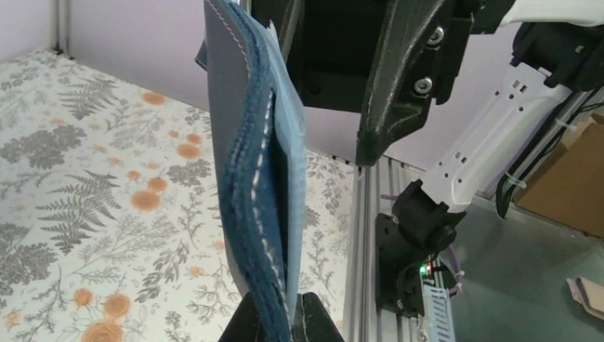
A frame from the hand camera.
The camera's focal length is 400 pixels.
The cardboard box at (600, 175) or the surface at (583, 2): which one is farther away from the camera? The cardboard box at (600, 175)
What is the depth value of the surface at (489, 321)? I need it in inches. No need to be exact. 25 in
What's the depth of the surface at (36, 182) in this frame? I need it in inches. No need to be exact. 21 in
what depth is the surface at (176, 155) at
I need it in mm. 676 mm
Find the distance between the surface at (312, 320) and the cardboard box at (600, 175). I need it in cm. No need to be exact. 97 cm
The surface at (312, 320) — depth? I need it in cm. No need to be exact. 8 cm
